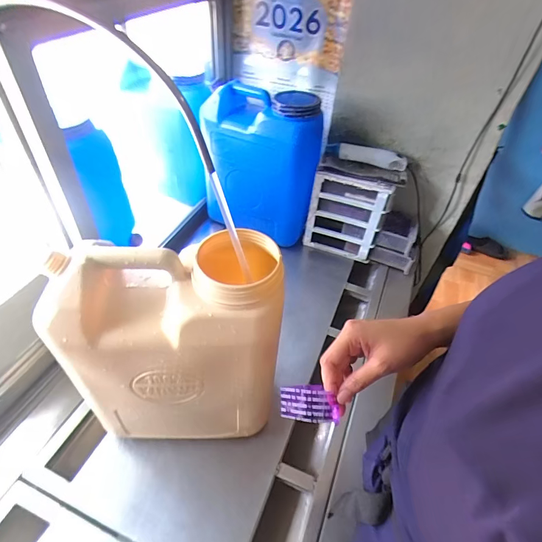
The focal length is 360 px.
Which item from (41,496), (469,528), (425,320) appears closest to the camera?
(469,528)

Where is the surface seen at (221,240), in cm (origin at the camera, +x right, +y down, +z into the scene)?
(-6.9, -4.3, 50.2)

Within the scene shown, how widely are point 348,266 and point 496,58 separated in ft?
1.955

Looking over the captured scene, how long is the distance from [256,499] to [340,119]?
2.934 ft

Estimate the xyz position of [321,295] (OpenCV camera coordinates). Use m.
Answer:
(0.146, 0.071, 1.023)

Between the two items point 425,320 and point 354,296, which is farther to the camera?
point 354,296

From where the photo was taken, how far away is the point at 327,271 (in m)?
1.080

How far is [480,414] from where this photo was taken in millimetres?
209

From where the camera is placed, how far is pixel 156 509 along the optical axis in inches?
24.16

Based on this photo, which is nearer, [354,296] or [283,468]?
[283,468]

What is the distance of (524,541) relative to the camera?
157 mm

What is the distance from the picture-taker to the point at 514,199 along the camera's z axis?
5.946 feet

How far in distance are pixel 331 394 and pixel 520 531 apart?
0.206 meters

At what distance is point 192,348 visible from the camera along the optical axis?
0.456m

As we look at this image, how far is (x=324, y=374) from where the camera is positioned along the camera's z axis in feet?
1.198

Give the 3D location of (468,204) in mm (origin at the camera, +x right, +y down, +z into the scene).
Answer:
(562, -190, 1011)

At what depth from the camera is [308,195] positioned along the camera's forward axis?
1034 mm

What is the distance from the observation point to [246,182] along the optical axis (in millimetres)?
980

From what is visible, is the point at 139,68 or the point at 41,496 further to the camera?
the point at 139,68

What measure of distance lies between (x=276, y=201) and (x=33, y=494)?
836mm

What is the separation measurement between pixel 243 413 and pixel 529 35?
0.919 metres

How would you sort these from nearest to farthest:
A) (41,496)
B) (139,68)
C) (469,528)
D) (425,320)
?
(469,528), (425,320), (41,496), (139,68)

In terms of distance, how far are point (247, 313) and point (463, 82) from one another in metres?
0.727
